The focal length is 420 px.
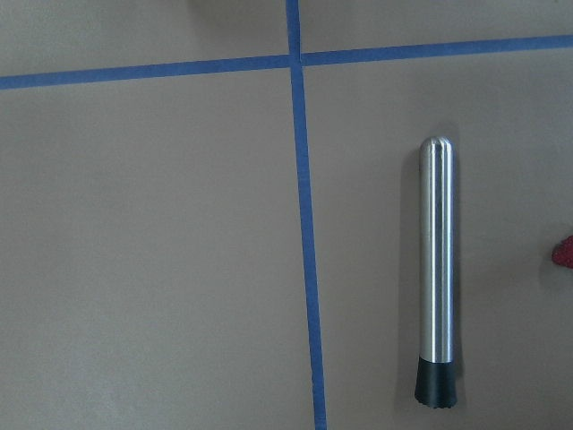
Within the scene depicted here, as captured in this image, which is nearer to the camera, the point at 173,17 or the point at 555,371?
the point at 173,17

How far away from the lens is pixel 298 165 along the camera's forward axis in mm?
332

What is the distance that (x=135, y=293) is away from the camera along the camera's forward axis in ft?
1.120

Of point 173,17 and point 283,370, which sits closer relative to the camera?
point 173,17

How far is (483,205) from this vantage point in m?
0.334

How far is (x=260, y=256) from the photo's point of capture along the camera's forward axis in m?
0.338

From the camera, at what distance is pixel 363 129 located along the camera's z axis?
0.329 meters

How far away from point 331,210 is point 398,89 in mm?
108

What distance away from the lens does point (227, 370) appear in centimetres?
34.7

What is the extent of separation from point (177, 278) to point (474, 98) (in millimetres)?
277

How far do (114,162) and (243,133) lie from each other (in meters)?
0.106

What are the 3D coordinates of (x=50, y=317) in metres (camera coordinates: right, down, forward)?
(-0.195, 0.083, 0.343)

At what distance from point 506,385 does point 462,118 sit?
22.4cm

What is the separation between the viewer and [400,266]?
33.9cm

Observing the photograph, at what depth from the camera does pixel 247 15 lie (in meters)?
0.322

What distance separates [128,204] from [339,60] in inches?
7.98

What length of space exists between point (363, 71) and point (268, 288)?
18.9 cm

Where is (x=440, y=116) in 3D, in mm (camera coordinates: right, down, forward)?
(121, -80, 328)

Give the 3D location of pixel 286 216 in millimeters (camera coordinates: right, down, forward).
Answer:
(0, -1, 335)

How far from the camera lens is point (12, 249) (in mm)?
339
